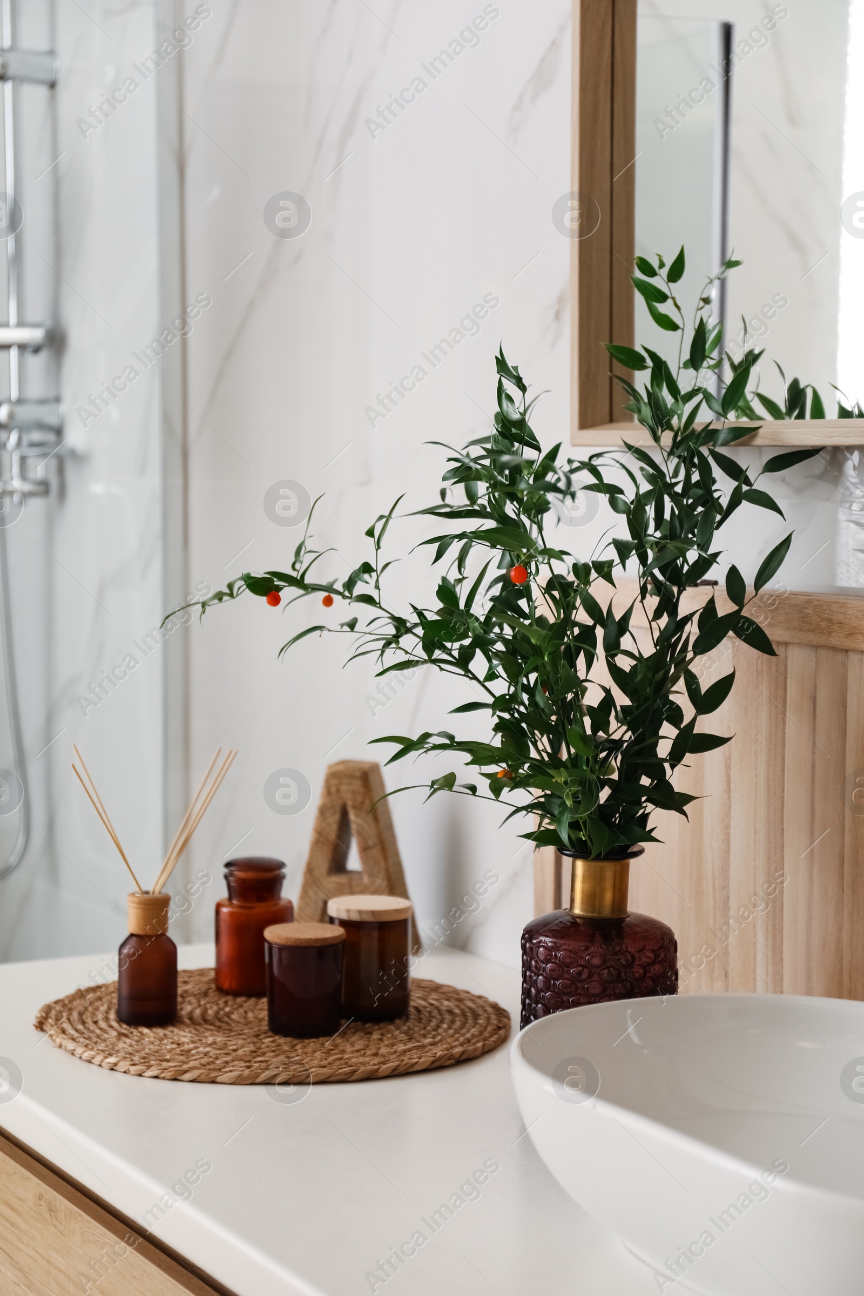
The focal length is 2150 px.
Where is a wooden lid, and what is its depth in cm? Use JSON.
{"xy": [369, 909], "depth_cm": 174.8}
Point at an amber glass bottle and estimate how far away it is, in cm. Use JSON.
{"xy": [595, 945], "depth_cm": 153.8}
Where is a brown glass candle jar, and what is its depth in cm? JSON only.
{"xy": [248, 922], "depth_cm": 181.4}
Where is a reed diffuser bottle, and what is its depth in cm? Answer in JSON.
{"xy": [153, 910], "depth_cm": 173.2}
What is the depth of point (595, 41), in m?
1.69
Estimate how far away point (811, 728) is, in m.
1.57
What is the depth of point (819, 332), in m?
1.56
